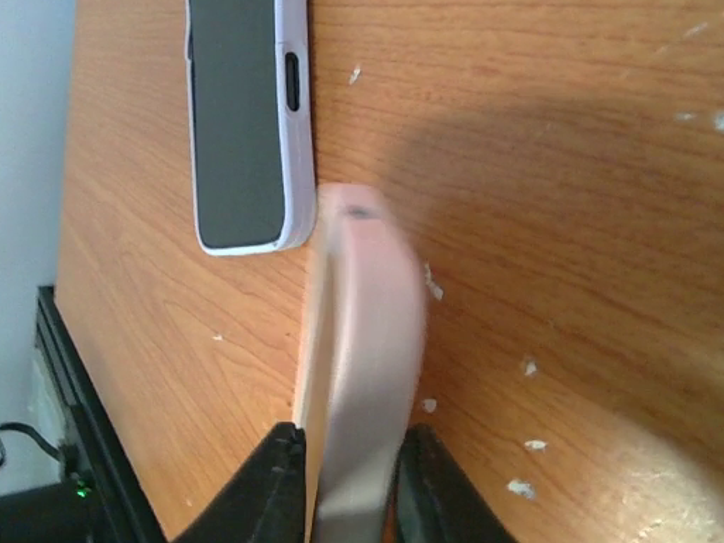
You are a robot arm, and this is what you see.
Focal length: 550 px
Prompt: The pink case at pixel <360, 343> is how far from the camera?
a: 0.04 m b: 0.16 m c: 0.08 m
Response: c

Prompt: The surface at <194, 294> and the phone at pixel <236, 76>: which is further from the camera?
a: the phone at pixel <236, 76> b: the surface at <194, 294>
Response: b

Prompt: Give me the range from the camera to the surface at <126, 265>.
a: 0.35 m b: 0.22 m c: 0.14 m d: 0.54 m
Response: a

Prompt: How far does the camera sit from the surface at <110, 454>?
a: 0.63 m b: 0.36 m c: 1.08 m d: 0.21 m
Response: b

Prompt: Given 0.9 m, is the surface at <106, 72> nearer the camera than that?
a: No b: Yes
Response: b

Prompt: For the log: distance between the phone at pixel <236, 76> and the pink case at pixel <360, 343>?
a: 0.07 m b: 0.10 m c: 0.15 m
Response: c

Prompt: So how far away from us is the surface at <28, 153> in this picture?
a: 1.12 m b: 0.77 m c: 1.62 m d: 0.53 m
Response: d

